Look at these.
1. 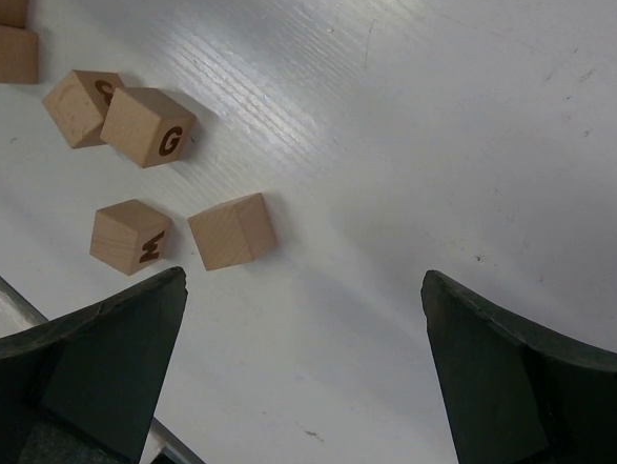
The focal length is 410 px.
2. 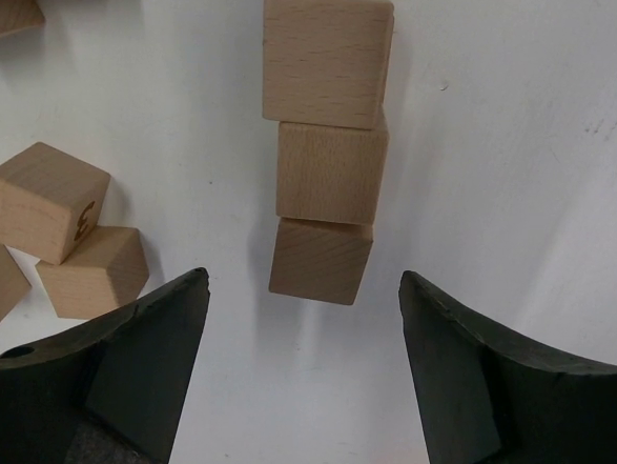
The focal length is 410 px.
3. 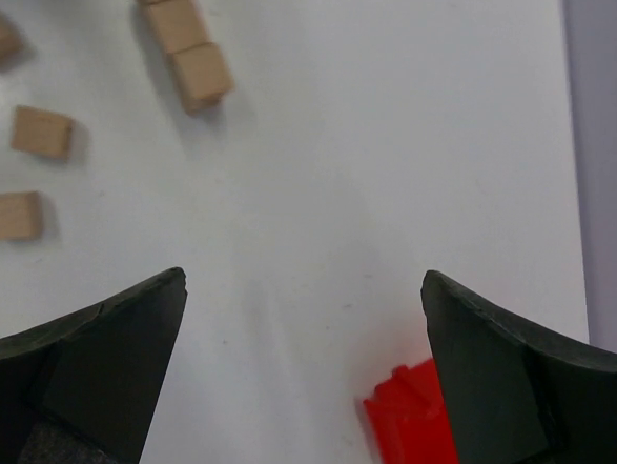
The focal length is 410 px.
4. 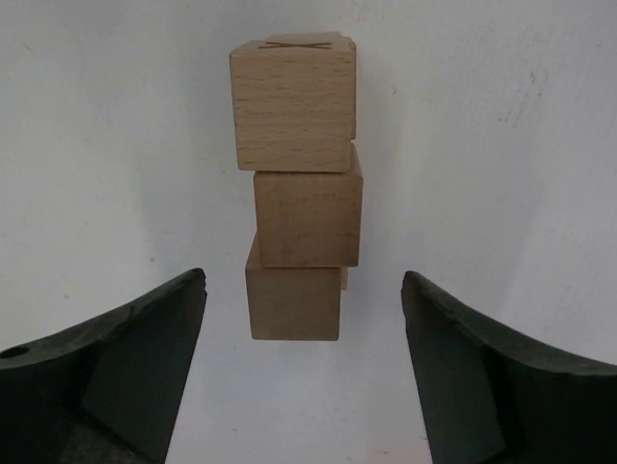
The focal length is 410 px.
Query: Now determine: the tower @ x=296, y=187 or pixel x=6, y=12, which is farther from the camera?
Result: pixel x=6, y=12
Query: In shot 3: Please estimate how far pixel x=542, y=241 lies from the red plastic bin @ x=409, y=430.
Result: 269 mm
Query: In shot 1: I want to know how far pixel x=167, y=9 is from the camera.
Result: 212 mm
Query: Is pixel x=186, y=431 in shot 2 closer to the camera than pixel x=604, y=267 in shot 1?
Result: no
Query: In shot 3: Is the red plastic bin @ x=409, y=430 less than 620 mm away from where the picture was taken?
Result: yes
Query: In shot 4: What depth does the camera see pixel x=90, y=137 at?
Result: 215 mm
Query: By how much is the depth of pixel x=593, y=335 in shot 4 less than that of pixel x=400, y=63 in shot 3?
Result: 120 mm
